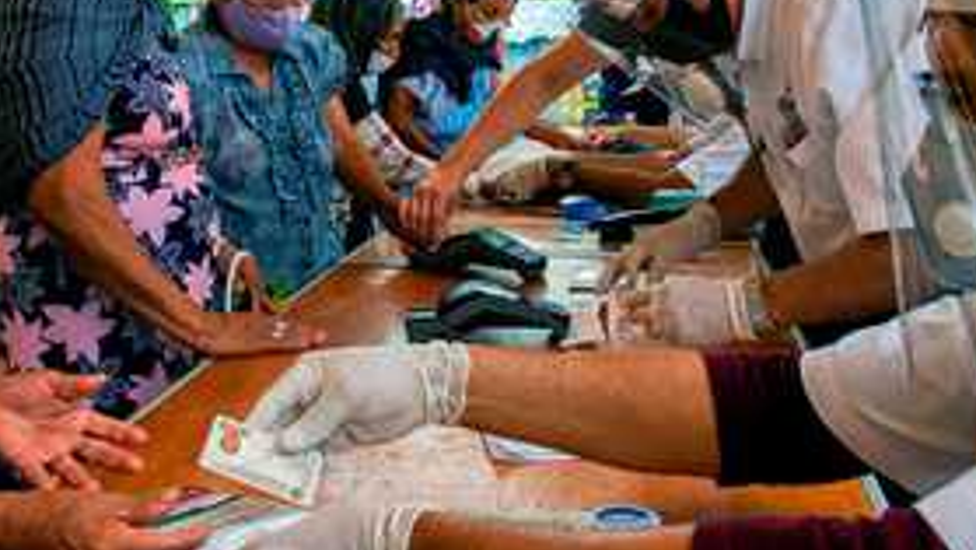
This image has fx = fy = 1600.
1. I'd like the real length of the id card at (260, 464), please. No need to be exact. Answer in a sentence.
Measured end to end, the id card at (260, 464) is approximately 0.1 m.
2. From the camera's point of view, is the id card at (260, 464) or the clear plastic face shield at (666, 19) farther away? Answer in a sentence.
Of the clear plastic face shield at (666, 19) and the id card at (260, 464), the more remote from the camera is the clear plastic face shield.
